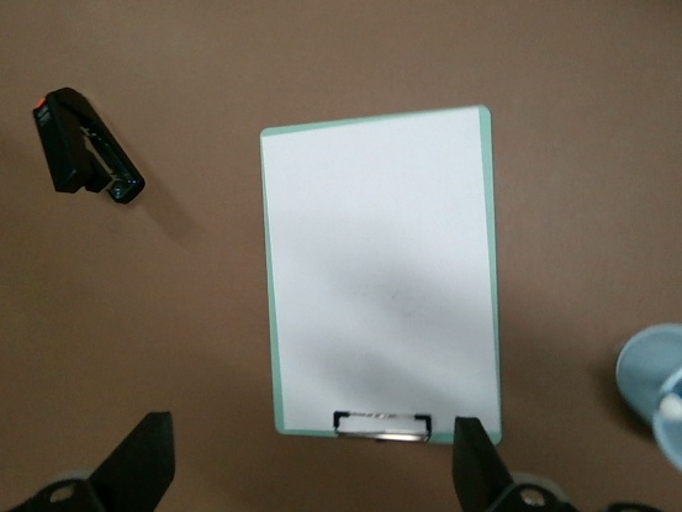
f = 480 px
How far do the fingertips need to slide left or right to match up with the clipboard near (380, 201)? 4.3 cm right, more or less.
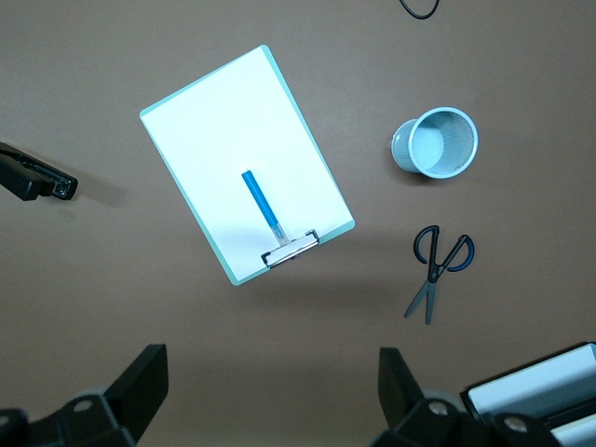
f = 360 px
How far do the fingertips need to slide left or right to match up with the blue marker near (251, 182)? 5.9 cm left, more or less.
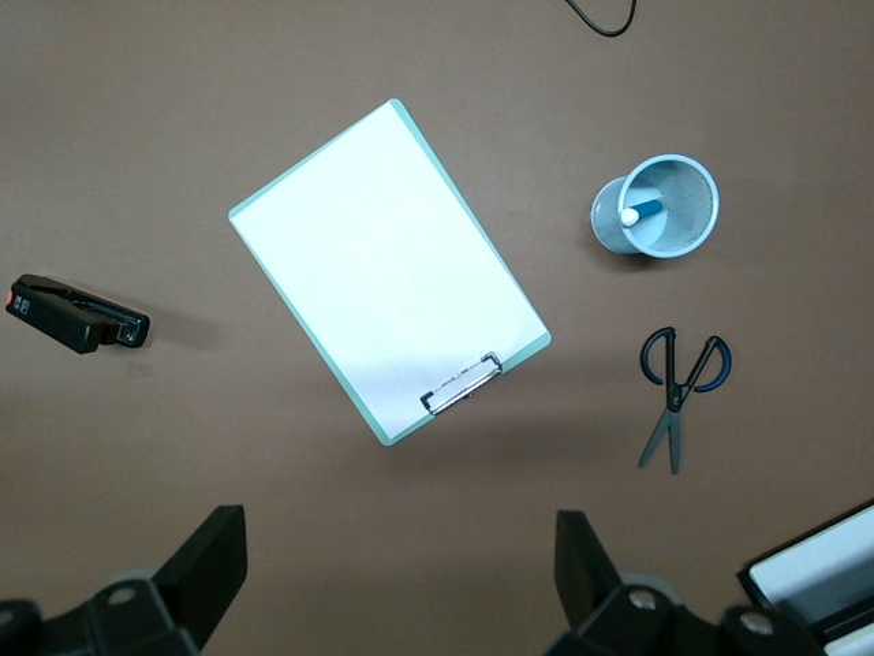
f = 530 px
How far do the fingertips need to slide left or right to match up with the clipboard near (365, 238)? 6.6 cm left, more or less.
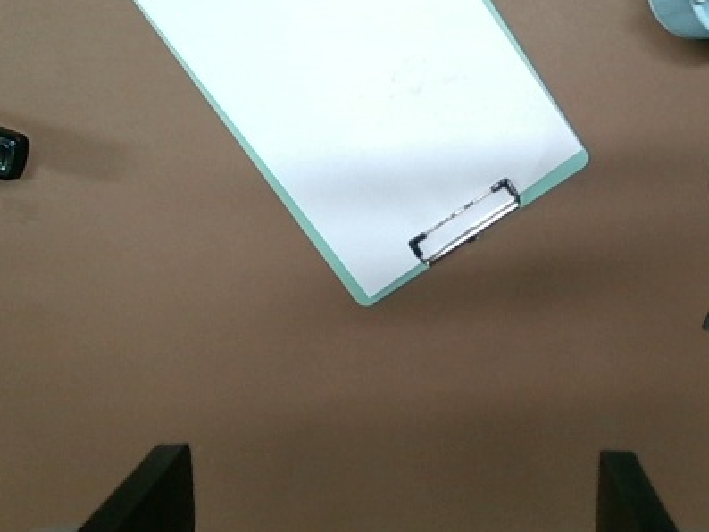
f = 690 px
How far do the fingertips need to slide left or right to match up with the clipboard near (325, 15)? 7.7 cm left, more or less.
